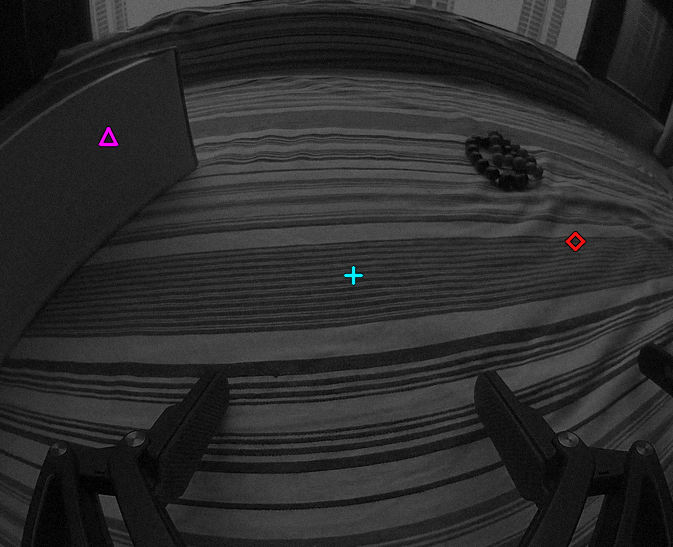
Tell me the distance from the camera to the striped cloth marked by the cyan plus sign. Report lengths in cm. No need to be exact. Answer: Approximately 15 centimeters
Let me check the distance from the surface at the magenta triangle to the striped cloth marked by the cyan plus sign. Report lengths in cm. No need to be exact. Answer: Approximately 16 centimeters
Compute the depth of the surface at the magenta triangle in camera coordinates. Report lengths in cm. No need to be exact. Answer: Approximately 13 centimeters
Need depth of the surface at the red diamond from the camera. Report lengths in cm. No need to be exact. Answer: Approximately 18 centimeters
